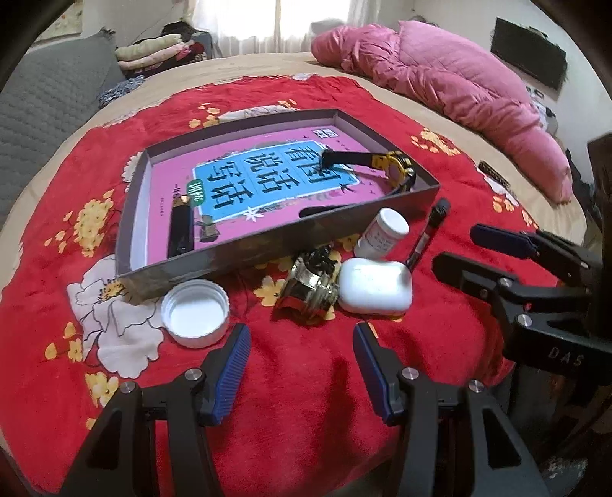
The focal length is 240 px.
For the log: distance between pixel (375, 255) and pixel (385, 146), in millimetres? Leave out the unit. -> 172
From this vantage point, how far off is pixel (245, 263), in millimetres? Leave out the unit. -> 176
Tell me whether pixel (222, 441) is closer to the camera than pixel (375, 255). (yes/no) -> yes
How much distance separates the camera from pixel (466, 323), in millimetres? Leave out the unit. -> 156
More than 370 millimetres between the camera and pixel (438, 87)? (yes/no) -> yes
what's the real distance pixel (438, 87) to pixel (466, 323)
Report lengths in millimetres. Leave out the unit. -> 767
So how far away from us is pixel (385, 146) in this picture, in millimetres? Leave out the unit. -> 260
